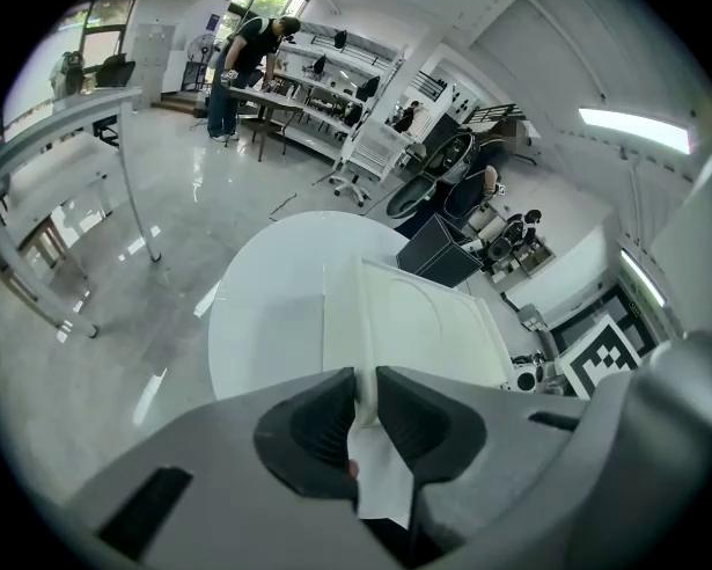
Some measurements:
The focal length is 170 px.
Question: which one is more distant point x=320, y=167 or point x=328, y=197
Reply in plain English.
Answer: Point x=320, y=167 is deeper.

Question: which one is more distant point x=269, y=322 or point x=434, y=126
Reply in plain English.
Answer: Point x=434, y=126 is deeper.

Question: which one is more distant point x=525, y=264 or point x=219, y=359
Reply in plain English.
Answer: Point x=525, y=264 is deeper.

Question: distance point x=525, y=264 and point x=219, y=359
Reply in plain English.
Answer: I get 4.0m.

